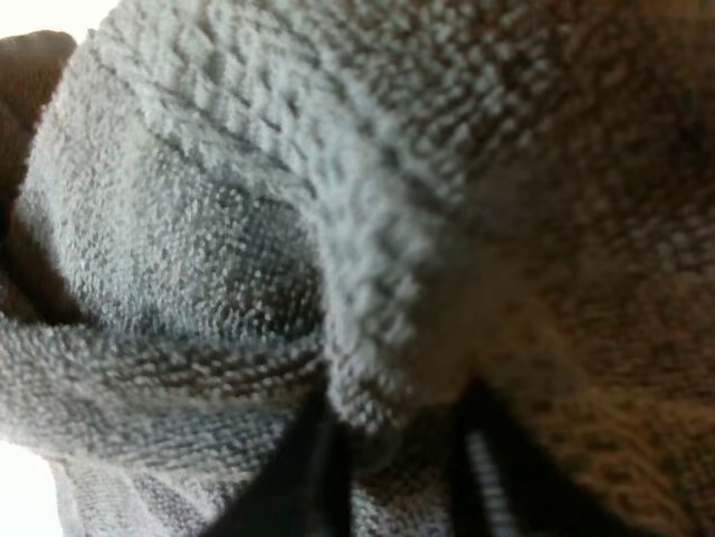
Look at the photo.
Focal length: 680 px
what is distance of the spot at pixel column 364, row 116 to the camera 10.3 cm.
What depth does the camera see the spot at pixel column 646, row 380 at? Somewhere near 11.5 cm.
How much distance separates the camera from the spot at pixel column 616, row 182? Looks like 10.5 cm.
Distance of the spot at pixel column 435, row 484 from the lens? Estimated at 11.6 cm.
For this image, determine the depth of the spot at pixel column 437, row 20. It's about 9.9 cm away.
